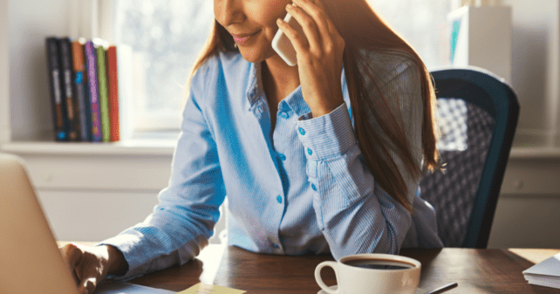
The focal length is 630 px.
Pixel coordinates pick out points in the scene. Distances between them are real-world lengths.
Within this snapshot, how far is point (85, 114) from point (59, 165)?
0.60 feet

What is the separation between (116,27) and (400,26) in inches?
40.6

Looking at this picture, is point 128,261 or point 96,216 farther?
point 96,216

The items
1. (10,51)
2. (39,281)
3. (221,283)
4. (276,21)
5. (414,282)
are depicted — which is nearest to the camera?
(39,281)

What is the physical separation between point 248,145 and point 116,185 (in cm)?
97

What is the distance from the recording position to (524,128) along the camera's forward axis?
84.3 inches

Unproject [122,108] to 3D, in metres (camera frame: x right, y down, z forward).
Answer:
(-0.52, -0.13, 2.07)

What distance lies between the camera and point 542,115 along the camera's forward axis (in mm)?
2087

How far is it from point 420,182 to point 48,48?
1.26m

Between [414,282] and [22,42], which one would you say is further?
[22,42]

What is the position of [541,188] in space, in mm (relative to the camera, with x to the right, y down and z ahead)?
(799, 124, 2019)

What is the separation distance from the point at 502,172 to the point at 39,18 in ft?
5.15

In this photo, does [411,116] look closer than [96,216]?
Yes

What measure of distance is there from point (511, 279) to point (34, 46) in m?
1.75

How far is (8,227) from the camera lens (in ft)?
1.86

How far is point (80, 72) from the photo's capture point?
200 centimetres

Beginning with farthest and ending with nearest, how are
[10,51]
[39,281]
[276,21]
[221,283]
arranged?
[10,51], [276,21], [221,283], [39,281]

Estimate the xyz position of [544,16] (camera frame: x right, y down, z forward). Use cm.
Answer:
(83, -41, 204)

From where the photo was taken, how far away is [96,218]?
2051 millimetres

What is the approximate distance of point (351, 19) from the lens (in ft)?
3.78

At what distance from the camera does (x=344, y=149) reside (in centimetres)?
103

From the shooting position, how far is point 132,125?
2.17 metres

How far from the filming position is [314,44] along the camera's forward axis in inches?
41.5
